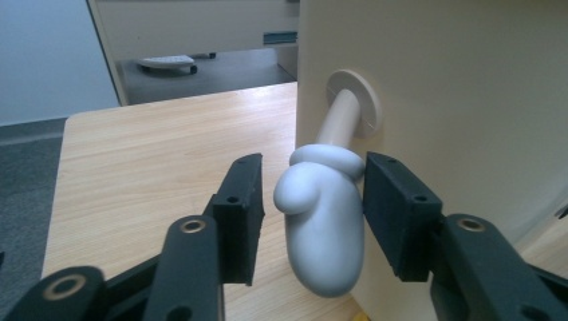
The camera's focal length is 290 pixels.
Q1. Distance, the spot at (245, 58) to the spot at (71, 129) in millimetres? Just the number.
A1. 1974

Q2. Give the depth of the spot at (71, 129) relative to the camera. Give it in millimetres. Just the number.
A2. 457

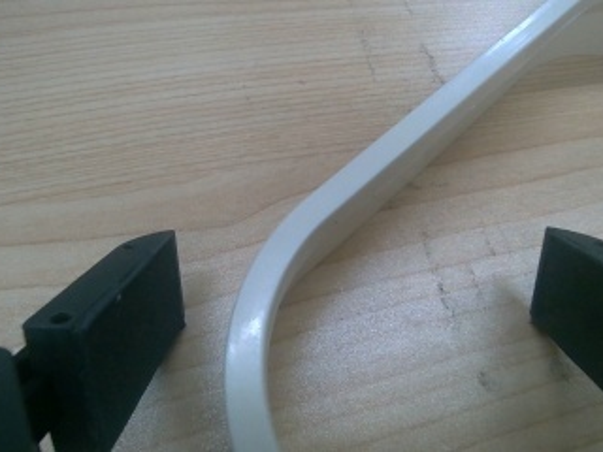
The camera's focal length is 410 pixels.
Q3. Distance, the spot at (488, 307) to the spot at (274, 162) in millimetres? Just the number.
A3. 71

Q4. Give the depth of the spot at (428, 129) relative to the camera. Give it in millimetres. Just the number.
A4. 90

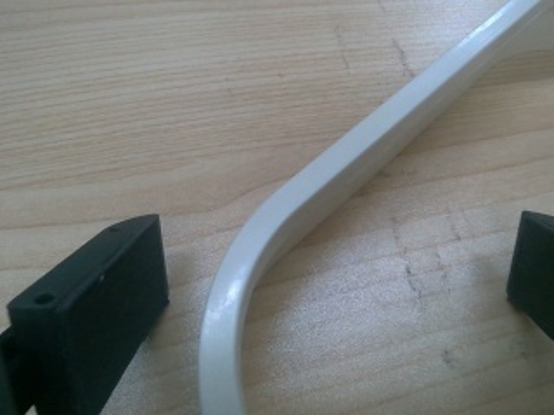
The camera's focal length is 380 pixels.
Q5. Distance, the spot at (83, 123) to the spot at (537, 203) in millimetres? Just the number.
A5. 145

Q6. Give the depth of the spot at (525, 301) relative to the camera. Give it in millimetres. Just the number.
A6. 83

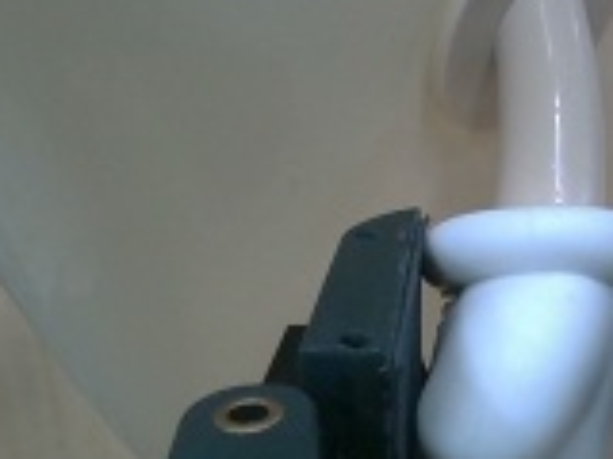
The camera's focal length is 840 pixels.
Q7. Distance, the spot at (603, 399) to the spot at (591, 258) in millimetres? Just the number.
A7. 16

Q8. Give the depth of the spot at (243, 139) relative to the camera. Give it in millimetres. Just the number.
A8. 144

